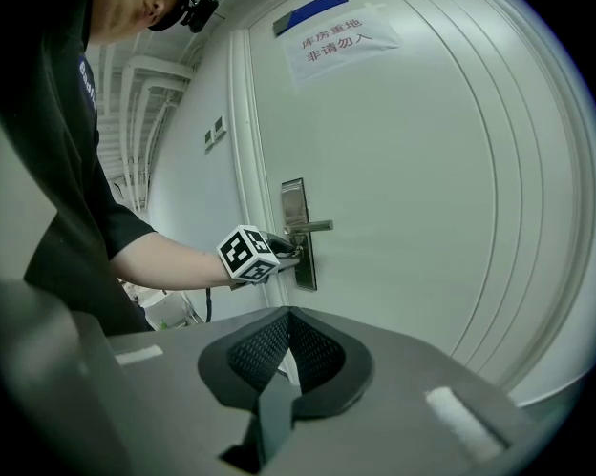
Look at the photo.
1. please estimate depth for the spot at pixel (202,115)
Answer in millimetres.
Around 563 millimetres.
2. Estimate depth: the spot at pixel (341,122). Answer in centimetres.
27.8 centimetres, roughly.
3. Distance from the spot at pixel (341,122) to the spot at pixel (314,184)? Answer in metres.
My estimate is 0.166 metres.
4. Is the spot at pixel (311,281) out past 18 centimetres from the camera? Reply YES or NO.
YES.
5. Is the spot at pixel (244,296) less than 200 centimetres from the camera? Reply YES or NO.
YES.
